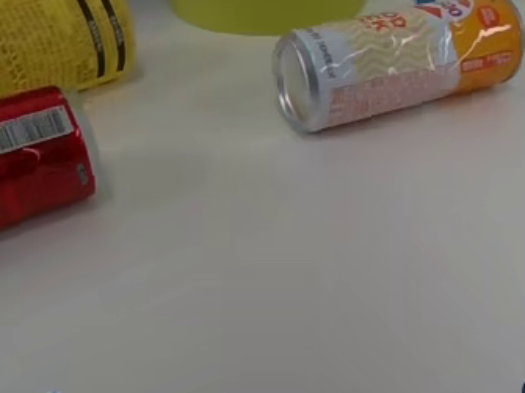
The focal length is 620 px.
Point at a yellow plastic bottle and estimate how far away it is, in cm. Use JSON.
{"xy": [25, 39], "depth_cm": 32.1}
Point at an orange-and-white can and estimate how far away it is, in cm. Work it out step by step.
Location: (395, 61)
Endpoints: (277, 87), (522, 22)
Apparent size = √((522 - 277)² + (87 - 22)²) = 253 px
True size ≈ 13.9 cm
Distance = focal length × true size / apparent size = 620 × 13.9 / 253 = 34.1 cm
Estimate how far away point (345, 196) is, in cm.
28.8
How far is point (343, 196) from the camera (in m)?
0.288
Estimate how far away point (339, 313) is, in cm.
23.3
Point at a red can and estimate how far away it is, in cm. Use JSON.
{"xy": [0, 171], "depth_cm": 24.7}
